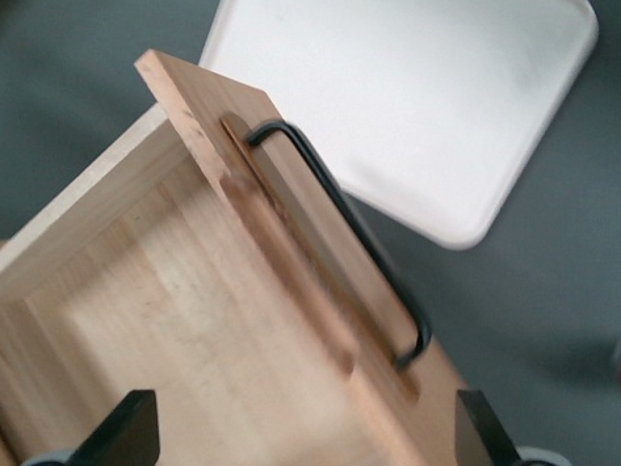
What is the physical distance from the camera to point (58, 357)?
0.426 meters

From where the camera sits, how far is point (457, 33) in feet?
1.631

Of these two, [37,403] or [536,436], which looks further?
[536,436]

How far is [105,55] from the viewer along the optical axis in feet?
2.135

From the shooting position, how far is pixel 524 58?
1.570ft

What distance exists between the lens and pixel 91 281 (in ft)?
1.351

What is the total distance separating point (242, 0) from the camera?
57.3cm

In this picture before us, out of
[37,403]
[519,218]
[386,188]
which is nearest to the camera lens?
[37,403]

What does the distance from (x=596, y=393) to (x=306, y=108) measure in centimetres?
42.7

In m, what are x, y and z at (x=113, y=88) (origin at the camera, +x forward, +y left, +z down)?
(0.653, 0.252, -0.185)

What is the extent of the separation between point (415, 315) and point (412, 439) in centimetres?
6.0

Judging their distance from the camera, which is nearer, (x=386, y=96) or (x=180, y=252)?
(x=180, y=252)

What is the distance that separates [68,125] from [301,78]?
1.116 feet

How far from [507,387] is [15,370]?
464 mm

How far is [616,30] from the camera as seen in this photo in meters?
0.448

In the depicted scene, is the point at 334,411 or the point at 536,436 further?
the point at 536,436

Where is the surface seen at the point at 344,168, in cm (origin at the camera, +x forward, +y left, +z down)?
(56.1, -3.8, -7.2)

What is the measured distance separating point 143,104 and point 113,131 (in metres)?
0.059

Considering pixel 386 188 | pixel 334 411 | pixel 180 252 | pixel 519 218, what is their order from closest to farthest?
pixel 334 411 → pixel 180 252 → pixel 519 218 → pixel 386 188

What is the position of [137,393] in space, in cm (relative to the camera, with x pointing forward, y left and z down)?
(14.1, 4.7, 4.4)

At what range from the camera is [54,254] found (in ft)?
1.285

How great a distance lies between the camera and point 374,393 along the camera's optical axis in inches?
8.50

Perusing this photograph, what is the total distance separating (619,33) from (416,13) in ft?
0.624
